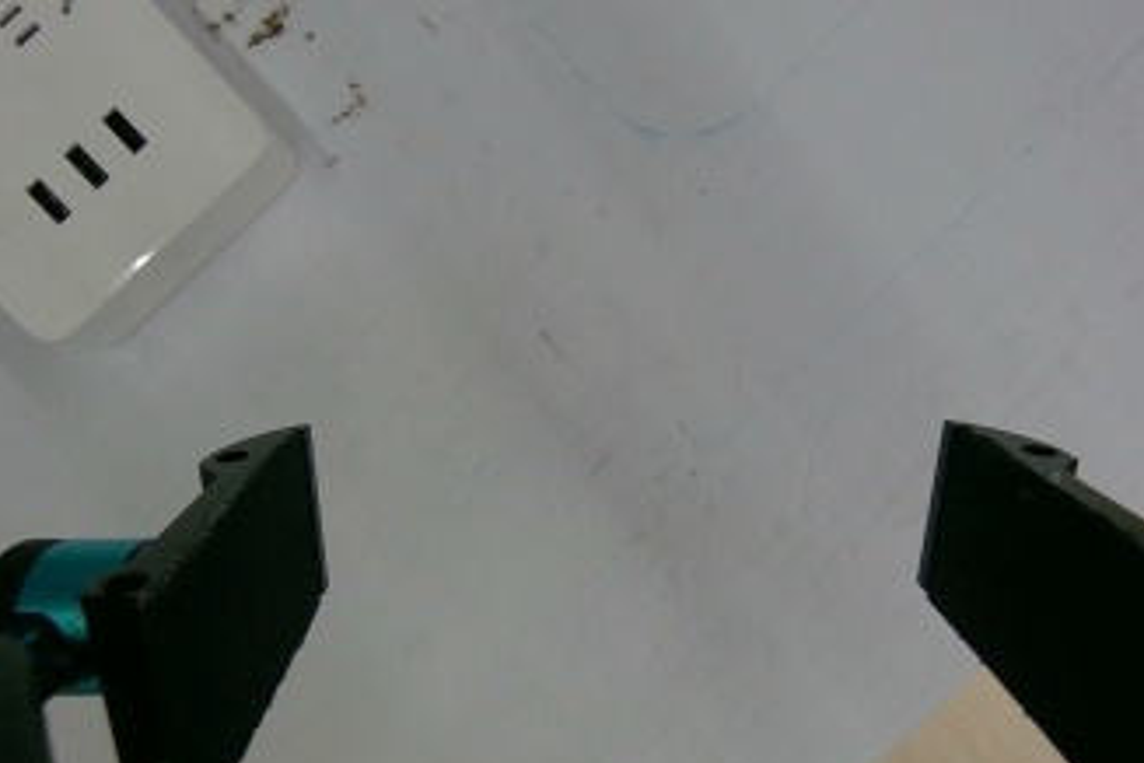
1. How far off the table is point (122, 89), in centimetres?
2.8cm
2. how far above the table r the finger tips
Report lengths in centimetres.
12.7cm
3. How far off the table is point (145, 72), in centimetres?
2.8cm
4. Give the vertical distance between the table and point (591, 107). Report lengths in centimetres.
0.0cm
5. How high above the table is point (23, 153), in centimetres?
2.9cm
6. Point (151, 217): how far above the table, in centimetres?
2.8cm
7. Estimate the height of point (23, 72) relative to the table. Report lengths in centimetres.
2.9cm
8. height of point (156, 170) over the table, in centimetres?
2.8cm
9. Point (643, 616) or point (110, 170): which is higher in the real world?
Point (110, 170)
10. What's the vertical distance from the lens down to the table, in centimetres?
23.9cm
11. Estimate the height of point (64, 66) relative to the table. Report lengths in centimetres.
2.9cm
